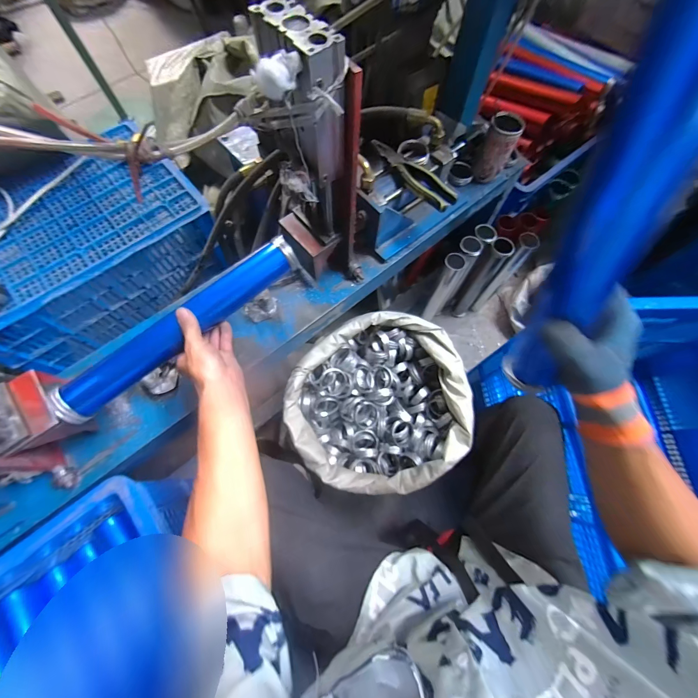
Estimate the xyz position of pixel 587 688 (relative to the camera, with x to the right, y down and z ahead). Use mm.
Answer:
(176, 251, 220)

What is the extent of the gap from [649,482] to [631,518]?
4.0 centimetres

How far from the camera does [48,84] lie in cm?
136.8

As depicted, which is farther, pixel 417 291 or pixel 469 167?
pixel 417 291

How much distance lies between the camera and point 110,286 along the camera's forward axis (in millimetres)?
741

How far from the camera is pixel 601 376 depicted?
25.9cm

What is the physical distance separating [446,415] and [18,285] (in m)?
0.986

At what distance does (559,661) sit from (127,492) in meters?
0.535

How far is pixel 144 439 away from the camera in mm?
455

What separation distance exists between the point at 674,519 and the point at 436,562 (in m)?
0.288

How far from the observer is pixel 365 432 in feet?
2.143

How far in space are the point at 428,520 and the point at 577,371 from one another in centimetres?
72.8

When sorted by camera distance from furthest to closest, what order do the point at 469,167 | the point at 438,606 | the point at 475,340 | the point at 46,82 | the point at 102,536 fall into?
the point at 46,82, the point at 475,340, the point at 469,167, the point at 102,536, the point at 438,606

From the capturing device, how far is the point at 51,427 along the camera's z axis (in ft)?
1.228

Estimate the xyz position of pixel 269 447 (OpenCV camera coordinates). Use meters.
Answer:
(-0.229, 0.284, 0.858)

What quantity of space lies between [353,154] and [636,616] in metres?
0.520

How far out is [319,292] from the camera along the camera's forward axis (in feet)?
1.836

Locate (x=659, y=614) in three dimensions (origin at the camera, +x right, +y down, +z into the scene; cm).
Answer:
(25.7, 22.0, 24.6)

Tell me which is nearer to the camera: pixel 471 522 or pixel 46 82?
pixel 471 522

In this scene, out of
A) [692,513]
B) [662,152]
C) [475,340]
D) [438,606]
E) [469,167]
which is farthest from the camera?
[475,340]

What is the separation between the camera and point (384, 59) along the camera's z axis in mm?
582

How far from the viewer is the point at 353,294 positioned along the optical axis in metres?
0.567

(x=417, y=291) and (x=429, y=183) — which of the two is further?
(x=417, y=291)
